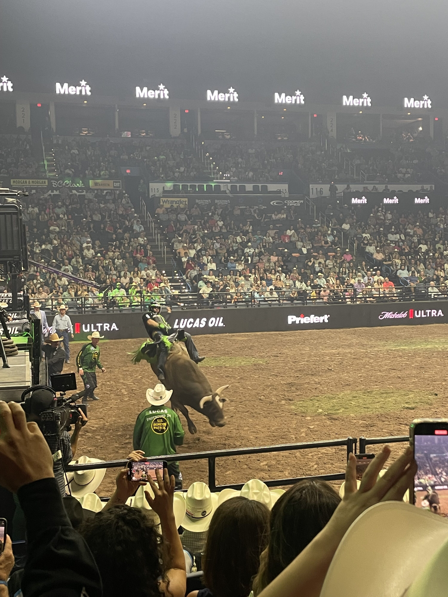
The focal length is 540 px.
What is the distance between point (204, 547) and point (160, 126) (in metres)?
41.2

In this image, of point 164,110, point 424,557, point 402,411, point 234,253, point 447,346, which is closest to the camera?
point 424,557

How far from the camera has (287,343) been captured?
18.2 meters

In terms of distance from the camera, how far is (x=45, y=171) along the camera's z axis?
110ft

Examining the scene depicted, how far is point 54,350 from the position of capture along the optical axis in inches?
437

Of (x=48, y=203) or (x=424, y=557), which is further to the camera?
(x=48, y=203)

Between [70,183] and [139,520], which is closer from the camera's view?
[139,520]

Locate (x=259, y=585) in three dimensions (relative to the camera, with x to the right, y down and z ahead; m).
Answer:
(0.12, 0.98, 1.84)

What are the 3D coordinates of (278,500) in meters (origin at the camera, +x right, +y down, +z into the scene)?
(0.22, 0.83, 2.21)

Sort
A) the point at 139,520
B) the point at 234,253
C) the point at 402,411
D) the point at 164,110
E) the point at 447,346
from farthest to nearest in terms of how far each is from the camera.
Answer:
the point at 164,110, the point at 234,253, the point at 447,346, the point at 402,411, the point at 139,520

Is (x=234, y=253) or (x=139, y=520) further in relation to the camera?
(x=234, y=253)

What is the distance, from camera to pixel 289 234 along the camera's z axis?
31.4 metres

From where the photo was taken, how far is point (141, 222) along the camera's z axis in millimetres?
31203

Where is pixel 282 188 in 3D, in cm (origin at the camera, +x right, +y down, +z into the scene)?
(402, -754, 3706)

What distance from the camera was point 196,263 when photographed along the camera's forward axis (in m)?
26.3

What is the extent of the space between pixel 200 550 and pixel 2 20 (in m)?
43.2

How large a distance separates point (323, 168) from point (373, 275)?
1637 cm

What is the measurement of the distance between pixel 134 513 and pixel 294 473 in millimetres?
6174

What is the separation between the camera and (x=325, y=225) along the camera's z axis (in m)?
33.8

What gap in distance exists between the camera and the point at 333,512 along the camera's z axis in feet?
7.14

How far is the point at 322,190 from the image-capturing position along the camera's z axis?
123 ft

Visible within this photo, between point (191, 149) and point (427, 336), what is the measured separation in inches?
1007

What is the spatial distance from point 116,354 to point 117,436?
6.60 m
